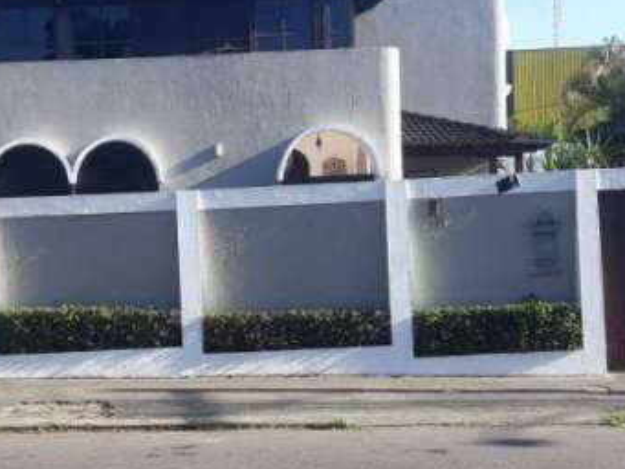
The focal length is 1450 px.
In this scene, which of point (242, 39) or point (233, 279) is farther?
point (242, 39)

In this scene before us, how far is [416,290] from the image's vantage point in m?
17.2

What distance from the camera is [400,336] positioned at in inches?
665

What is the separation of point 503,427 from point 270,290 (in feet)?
14.7

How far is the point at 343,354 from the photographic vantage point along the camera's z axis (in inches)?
664

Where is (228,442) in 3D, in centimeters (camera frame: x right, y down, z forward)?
(-73, 180, 1249)

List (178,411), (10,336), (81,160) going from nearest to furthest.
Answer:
(178,411), (10,336), (81,160)

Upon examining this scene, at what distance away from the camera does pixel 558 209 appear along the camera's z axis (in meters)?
17.3

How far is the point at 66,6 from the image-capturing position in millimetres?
24027

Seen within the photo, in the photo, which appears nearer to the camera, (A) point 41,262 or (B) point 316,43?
(A) point 41,262

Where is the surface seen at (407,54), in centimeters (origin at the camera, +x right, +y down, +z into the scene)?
(193, -368, 3014)

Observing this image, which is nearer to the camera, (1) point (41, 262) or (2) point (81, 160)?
(1) point (41, 262)

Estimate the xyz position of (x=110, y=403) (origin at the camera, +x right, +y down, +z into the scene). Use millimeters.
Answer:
(-2055, 1728, 14689)

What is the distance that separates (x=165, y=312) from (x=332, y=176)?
22.2 feet

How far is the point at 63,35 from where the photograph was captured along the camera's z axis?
2395 centimetres

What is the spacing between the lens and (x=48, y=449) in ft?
39.4

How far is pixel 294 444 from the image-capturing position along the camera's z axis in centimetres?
1230

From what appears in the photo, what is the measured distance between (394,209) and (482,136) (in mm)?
8091

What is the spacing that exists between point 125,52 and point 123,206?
7772mm

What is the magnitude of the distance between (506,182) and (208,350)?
13.1ft

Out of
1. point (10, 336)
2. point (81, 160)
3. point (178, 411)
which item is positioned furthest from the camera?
point (81, 160)

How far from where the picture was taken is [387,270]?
17101 mm

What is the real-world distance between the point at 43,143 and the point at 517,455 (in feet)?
39.5
